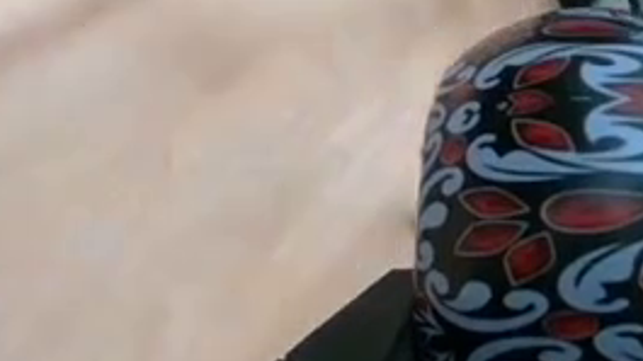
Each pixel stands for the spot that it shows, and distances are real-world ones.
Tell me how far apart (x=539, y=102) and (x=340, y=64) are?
1.004 ft

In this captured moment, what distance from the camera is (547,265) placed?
0.08m

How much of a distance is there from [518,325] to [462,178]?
1.7cm

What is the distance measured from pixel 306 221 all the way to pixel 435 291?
274 millimetres

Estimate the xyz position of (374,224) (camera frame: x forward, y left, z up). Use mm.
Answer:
(394, -28, -21)

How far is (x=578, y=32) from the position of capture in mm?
87

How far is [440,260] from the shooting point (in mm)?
83

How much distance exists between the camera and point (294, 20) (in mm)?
363

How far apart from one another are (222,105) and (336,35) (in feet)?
0.28

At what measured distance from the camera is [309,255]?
14.02 inches

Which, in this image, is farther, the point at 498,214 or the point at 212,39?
the point at 212,39

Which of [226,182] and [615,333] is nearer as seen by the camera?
[615,333]

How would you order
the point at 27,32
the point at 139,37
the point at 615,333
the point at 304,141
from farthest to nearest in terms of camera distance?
the point at 304,141 → the point at 139,37 → the point at 27,32 → the point at 615,333

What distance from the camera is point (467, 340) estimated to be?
80mm

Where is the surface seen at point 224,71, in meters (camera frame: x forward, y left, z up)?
(0.329, 0.037, 0.044)

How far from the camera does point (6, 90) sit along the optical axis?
26.2cm

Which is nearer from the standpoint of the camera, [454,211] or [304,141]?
[454,211]

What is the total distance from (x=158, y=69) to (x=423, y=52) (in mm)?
180

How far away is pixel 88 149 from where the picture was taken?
0.923ft

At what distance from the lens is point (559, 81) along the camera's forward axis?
0.08m

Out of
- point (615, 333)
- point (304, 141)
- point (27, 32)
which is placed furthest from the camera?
point (304, 141)

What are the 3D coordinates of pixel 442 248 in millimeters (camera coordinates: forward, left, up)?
(83, -13, -7)
